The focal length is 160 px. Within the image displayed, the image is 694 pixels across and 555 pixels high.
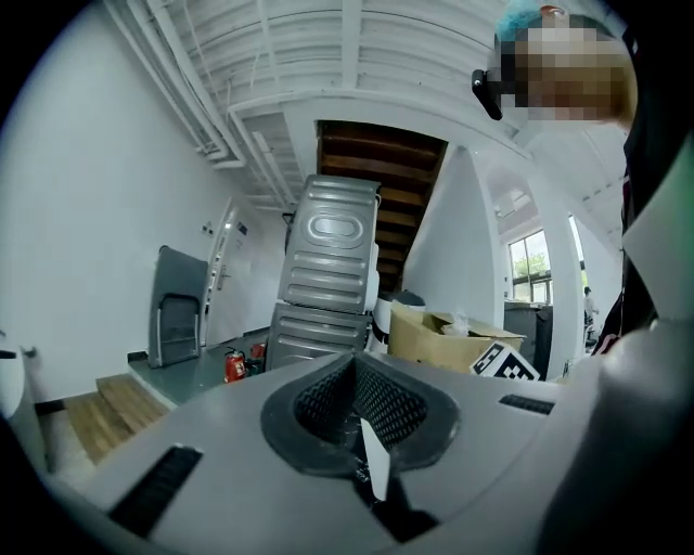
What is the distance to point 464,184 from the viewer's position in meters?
1.188

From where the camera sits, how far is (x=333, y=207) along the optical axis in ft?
3.091

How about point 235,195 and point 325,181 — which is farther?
point 235,195

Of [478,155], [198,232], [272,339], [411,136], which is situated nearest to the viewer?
[272,339]

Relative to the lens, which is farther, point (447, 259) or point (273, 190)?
point (273, 190)

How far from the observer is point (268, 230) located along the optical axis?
9.581 feet

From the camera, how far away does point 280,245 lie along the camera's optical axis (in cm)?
298.1

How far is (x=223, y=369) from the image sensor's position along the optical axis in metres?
1.329

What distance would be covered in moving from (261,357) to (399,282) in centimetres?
217.6

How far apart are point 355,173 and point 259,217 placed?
1.997m

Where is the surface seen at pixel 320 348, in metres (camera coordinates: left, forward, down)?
(0.149, 0.804, 0.385)

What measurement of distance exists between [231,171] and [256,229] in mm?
1069

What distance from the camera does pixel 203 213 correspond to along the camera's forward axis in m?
1.471

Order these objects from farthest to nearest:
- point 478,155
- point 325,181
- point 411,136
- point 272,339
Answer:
1. point 411,136
2. point 478,155
3. point 325,181
4. point 272,339

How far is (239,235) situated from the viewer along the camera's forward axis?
2.191 m

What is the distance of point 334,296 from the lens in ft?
2.809

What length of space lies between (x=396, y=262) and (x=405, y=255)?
20.3cm

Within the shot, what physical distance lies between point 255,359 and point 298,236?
41.03 inches

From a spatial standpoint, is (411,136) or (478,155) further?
(411,136)

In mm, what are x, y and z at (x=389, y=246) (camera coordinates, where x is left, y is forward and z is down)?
(-579, 2272, -401)

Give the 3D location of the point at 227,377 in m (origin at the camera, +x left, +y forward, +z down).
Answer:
(0.822, 0.847, 0.698)

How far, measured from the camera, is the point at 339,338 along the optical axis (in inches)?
32.18

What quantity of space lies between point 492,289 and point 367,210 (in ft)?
3.108
